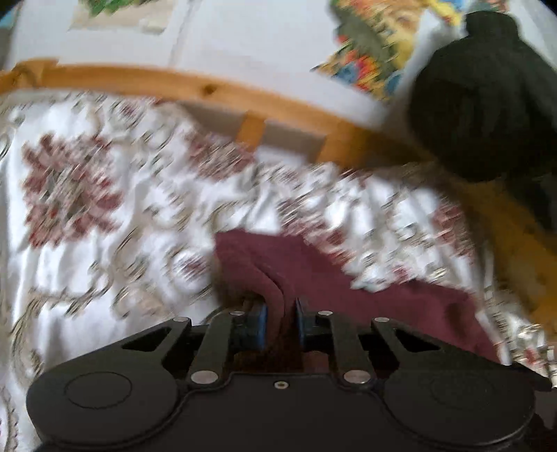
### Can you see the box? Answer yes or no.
no

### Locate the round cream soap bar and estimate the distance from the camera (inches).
There isn't a round cream soap bar in this view.

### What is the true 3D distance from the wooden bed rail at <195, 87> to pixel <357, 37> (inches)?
Approximately 16 in.

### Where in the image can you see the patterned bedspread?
<87, 194>

